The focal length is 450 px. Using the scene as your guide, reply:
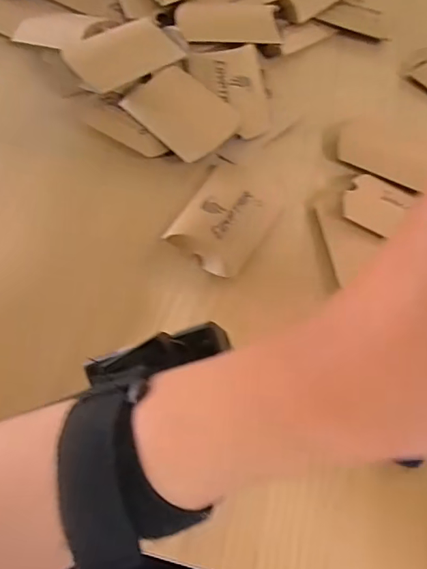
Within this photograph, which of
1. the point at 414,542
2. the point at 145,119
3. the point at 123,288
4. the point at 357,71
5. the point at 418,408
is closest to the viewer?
the point at 418,408

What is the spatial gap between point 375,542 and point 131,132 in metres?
0.311

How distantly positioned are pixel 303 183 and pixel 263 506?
21.9cm

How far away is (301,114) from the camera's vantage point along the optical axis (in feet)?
1.224

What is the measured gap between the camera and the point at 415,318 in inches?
4.67

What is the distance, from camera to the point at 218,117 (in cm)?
34.3

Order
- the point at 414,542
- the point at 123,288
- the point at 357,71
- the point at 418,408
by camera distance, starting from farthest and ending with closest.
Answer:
the point at 357,71, the point at 123,288, the point at 414,542, the point at 418,408

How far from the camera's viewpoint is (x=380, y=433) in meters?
0.121

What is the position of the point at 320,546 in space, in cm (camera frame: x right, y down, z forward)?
(5.6, 13.6, 23.3)

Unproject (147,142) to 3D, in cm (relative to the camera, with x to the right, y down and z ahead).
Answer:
(-5.0, -10.7, 33.8)

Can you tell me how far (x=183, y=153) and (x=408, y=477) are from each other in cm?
25.6

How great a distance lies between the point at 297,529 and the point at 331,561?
2.2cm

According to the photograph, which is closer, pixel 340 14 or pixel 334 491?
pixel 334 491

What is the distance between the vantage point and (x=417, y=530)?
9.32 inches

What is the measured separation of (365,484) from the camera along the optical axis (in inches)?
9.71

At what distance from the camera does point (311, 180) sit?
33.7 cm

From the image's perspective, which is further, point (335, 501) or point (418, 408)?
point (335, 501)

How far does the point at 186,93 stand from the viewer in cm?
35.1

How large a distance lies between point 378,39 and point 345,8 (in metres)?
0.043

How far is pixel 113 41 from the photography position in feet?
1.157

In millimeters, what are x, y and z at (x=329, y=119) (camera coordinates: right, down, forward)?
(97, -138, 375)

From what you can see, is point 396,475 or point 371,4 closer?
point 396,475

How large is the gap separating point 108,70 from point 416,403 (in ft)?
1.077
